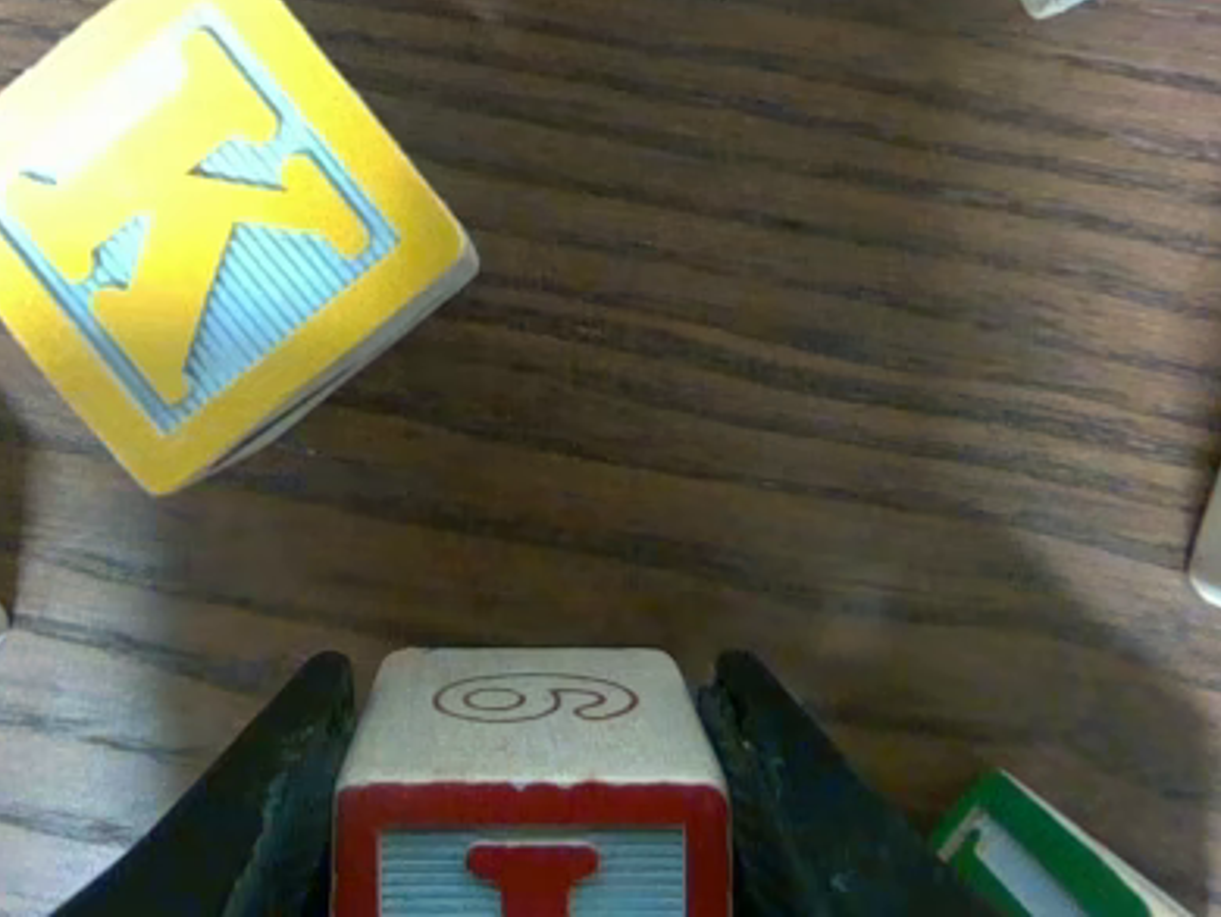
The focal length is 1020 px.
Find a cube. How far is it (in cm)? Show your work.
Position in the image: (530, 802)
Endpoints: (339, 783), (724, 783)
Apparent span = 724 - 339 = 385 px
Actual span ~ 2.8 cm
Distance = focal length * actual span / apparent span = 1020 * 2.8 / 385 = 7.4 cm
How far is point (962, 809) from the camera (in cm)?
10.2
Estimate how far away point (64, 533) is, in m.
0.104
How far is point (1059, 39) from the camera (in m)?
0.104
